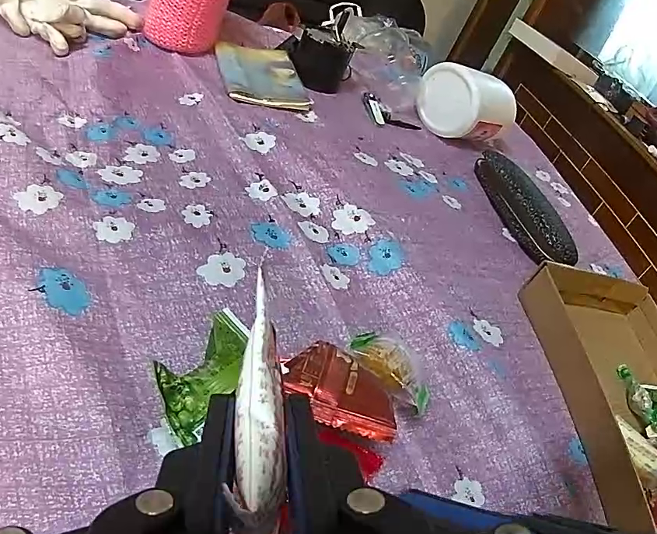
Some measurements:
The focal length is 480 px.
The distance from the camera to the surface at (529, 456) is 9 inches.
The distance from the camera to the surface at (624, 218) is 39 inches.
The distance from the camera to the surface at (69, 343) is 7 inches.
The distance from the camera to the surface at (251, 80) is 17 inches.
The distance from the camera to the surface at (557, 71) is 46 inches.
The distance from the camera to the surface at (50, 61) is 13 inches.
